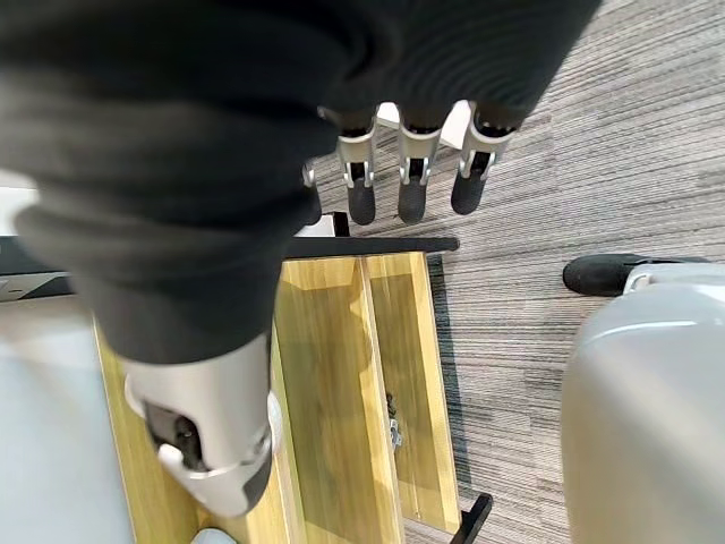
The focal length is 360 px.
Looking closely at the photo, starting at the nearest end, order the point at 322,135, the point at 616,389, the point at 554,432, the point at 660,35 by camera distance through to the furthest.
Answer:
the point at 322,135, the point at 616,389, the point at 660,35, the point at 554,432

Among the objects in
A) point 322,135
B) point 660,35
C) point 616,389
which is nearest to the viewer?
point 322,135

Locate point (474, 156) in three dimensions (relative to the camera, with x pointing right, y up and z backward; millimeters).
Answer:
(56, 60, -158)

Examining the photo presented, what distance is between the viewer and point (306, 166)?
0.061 m

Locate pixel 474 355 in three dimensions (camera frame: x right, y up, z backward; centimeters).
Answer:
(24.5, -12.7, -69.2)

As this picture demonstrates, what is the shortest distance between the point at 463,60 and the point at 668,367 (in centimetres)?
13.2

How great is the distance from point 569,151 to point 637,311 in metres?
0.498

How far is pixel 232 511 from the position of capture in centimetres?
7.0

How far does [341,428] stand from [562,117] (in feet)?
1.973

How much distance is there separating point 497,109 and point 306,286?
482 mm

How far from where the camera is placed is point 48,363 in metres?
0.406

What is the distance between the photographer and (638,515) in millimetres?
108

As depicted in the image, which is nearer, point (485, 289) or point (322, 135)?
point (322, 135)

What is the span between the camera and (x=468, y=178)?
176 millimetres

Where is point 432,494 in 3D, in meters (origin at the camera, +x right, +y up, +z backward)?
(0.158, -0.390, -0.674)

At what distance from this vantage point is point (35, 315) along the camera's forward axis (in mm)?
401

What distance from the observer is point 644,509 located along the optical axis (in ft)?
0.353

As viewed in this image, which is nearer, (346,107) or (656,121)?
(346,107)

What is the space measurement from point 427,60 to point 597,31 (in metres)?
0.665

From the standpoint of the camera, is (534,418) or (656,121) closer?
(656,121)

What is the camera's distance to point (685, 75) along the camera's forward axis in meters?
0.457

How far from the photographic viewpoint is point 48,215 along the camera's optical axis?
0.139ft

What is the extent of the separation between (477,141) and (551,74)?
7.4 centimetres
